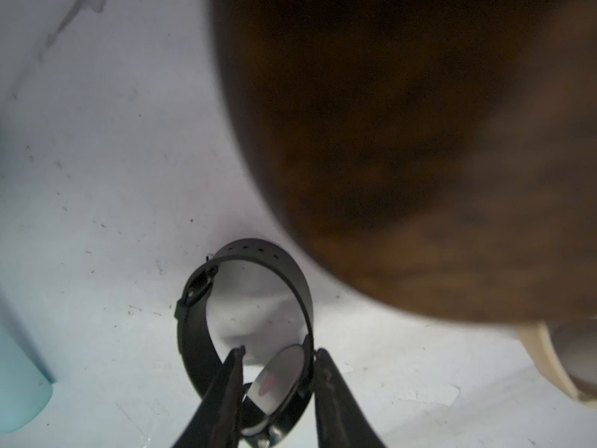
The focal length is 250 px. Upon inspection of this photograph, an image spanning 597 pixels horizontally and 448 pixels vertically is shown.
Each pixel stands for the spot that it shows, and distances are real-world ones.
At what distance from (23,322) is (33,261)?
0.042 m

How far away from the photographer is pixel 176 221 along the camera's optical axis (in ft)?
0.345

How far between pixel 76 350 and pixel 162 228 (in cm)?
9.6

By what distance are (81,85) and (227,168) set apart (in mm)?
61

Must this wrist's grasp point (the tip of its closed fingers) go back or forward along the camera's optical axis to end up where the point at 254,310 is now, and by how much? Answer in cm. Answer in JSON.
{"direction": "forward", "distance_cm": 2.4}

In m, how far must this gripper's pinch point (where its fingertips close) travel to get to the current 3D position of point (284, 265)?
0.034

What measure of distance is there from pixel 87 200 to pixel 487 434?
0.740 ft

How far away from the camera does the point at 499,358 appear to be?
0.407 feet

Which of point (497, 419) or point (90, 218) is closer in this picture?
point (90, 218)

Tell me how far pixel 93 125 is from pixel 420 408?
0.197 meters

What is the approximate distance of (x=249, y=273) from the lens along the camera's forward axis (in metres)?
0.113

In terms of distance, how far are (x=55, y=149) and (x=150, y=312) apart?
0.079 metres

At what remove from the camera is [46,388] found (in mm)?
132

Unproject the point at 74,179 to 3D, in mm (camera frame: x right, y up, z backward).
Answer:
(-96, 18, -100)

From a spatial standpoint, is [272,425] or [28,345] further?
[28,345]

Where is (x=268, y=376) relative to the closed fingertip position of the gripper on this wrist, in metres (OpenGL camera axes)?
(-0.007, -0.014, -0.016)

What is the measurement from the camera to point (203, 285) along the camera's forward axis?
0.322ft

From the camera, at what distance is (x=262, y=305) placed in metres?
0.119

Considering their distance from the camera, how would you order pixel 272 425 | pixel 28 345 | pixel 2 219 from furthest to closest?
pixel 28 345
pixel 2 219
pixel 272 425

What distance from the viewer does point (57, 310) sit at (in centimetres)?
12.4

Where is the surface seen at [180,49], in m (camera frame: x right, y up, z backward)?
(-0.041, 0.057, -0.084)

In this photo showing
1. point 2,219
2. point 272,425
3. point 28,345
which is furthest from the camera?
point 28,345

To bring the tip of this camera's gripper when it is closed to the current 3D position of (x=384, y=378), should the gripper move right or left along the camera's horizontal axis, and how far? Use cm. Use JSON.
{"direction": "right", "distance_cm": 5.0}

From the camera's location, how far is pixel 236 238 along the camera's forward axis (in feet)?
0.353

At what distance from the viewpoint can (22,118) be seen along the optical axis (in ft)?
0.301

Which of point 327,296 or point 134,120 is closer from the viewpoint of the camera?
point 134,120

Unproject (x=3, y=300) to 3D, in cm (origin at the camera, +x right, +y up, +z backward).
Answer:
(-15.8, -3.8, -12.3)
